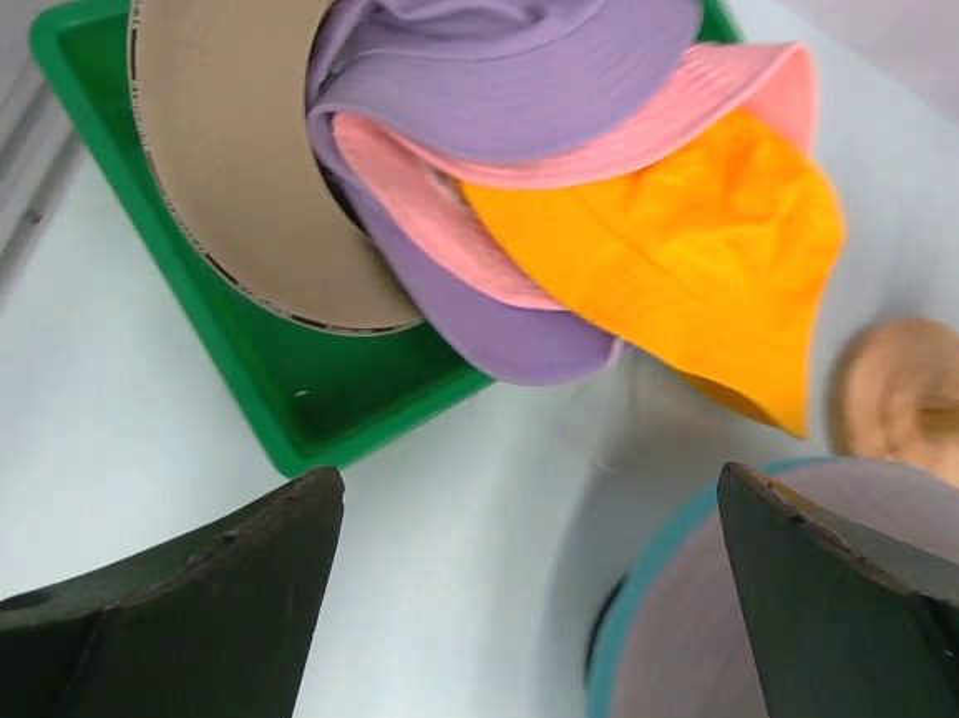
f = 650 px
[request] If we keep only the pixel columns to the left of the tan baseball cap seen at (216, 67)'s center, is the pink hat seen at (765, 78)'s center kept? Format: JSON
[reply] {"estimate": "no"}
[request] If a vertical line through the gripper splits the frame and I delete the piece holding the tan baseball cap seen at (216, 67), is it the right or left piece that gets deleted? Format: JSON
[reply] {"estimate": "left"}
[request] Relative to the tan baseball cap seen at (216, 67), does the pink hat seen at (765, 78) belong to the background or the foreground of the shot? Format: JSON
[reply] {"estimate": "the background"}
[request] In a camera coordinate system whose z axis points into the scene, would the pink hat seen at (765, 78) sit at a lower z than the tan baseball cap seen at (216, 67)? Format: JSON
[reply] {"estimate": "no"}
